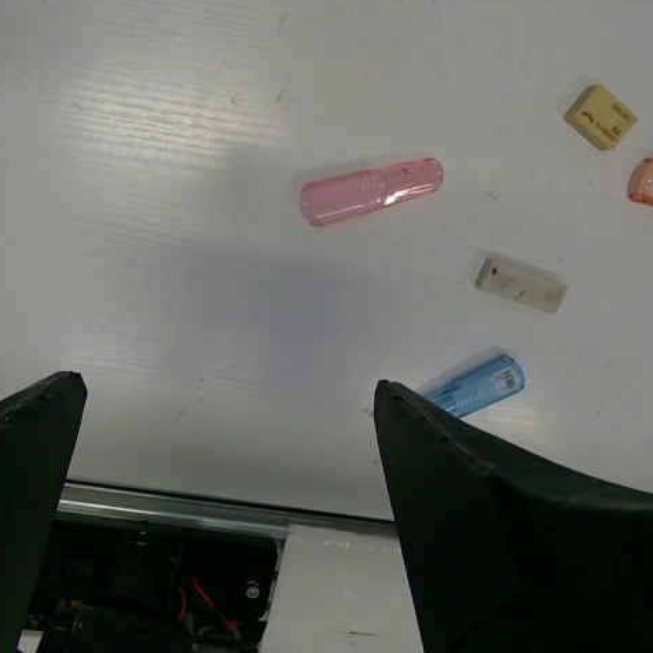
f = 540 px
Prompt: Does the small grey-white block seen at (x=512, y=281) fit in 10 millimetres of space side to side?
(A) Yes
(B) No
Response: (B) No

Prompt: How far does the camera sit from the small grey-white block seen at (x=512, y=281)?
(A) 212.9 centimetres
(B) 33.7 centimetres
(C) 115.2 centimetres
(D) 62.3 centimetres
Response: (B) 33.7 centimetres

